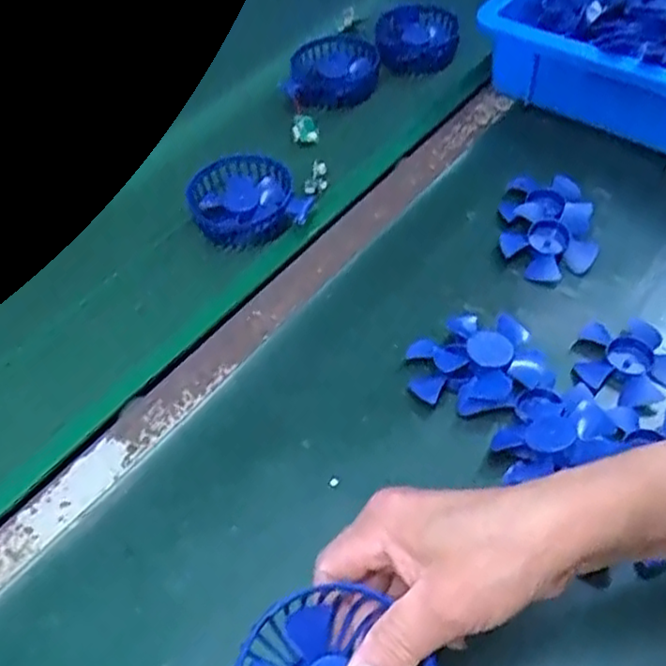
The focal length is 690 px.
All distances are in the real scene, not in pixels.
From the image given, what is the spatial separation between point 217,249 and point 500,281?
0.755 ft

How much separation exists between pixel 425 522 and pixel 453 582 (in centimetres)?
2.8

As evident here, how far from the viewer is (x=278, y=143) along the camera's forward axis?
639 mm

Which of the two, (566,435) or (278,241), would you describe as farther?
(278,241)

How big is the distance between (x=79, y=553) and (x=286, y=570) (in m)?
0.12

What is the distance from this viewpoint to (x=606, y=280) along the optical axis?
0.53 metres

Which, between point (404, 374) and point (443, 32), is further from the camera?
point (443, 32)

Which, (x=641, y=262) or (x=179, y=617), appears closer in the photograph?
(x=179, y=617)

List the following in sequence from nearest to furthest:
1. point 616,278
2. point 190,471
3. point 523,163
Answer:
point 190,471 < point 616,278 < point 523,163

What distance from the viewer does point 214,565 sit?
40.8 centimetres

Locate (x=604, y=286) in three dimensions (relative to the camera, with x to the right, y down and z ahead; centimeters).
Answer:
(20.5, -3.5, 52.1)

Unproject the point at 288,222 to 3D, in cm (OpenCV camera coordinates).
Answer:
(-3.6, -9.0, 56.6)

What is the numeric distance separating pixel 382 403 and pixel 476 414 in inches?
2.51

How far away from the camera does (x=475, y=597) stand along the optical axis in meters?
0.28

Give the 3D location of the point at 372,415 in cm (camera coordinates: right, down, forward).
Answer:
(2.7, 5.6, 46.7)

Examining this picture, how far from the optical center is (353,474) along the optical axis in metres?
0.44

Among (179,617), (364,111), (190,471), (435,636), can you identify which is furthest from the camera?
(364,111)

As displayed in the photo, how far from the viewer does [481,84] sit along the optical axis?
0.65 meters

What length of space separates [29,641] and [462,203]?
0.43 metres

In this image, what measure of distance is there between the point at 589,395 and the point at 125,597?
31.3 centimetres

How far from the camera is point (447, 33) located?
71.0 cm

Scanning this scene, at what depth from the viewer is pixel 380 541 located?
31.0 cm

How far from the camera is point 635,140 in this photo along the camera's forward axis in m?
0.59
